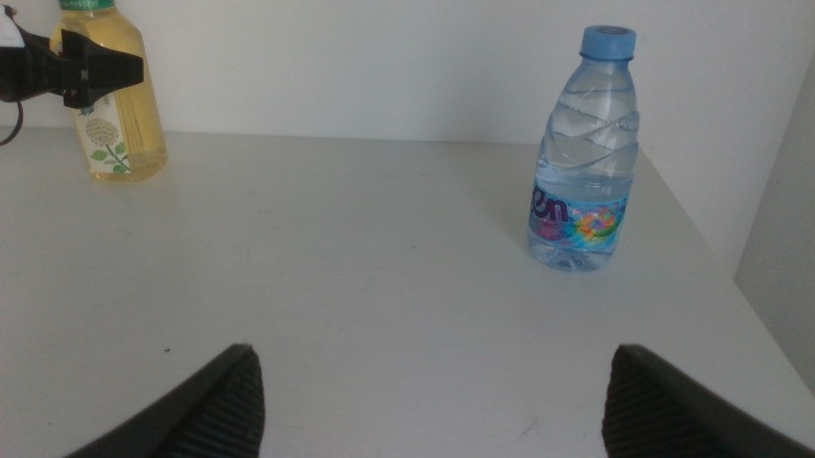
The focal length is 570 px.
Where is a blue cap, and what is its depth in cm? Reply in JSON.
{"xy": [609, 40], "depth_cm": 34.4}
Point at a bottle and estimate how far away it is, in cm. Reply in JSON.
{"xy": [590, 146], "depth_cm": 37.8}
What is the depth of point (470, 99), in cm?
60.7
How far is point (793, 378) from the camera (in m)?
0.34
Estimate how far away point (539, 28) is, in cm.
56.2
